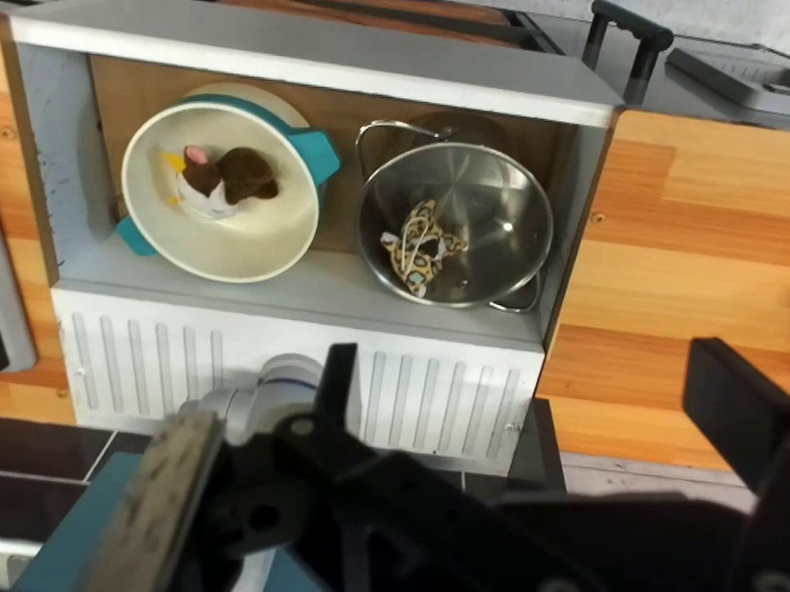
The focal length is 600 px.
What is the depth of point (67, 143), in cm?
38.1
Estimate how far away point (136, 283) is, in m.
0.393
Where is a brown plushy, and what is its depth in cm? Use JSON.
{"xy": [242, 174], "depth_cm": 39.1}
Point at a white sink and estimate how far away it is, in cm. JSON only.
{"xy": [312, 71], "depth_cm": 31.3}
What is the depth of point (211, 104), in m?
0.340
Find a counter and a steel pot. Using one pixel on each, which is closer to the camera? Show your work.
Counter: at (707, 222), depth ≈ 32.6 cm
Steel pot: at (501, 214), depth ≈ 39.0 cm
Depths: 32.6 < 39.0
Answer: counter
